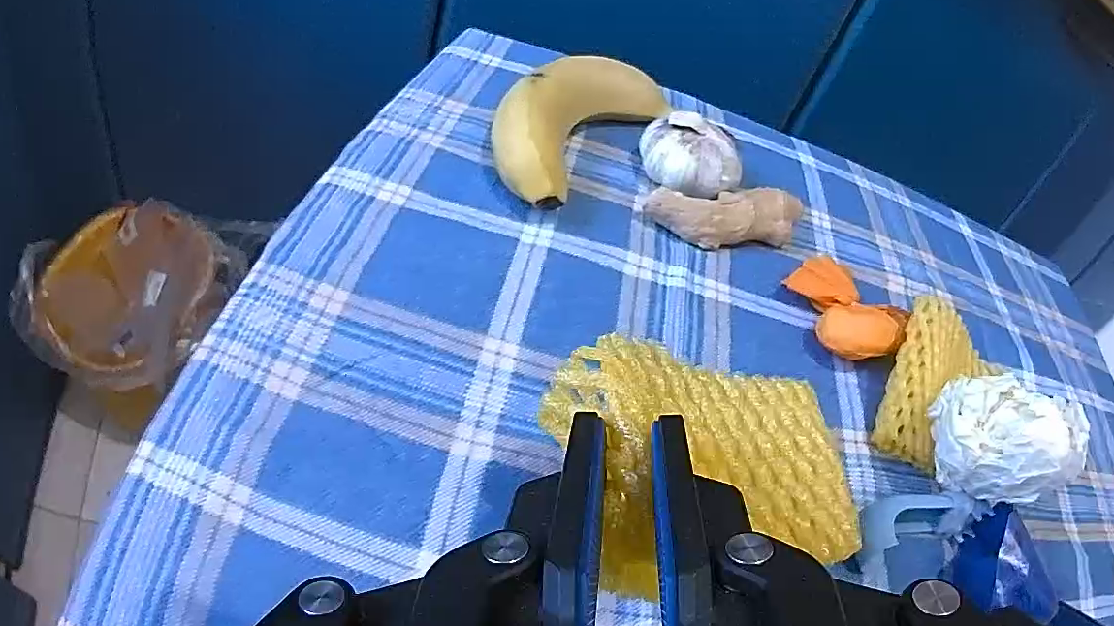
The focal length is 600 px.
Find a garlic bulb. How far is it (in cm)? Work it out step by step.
Location: (686, 153)
Opposite edges: (642, 135), (741, 174)
Span in the image = √((741 − 642)² + (174 − 135)²) = 106 px
Actual span ≈ 5.6 cm
Depth = focal length × actual span / span in the image = 600 × 5.6 / 106 = 31.7 cm
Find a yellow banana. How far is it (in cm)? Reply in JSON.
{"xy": [568, 92], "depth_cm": 30.4}
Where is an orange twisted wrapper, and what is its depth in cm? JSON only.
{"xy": [853, 328], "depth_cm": 26.1}
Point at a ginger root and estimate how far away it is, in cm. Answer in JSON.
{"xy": [762, 214], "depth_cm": 30.1}
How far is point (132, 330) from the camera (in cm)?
43.3
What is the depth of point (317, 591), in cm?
6.4
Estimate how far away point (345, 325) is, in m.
0.199
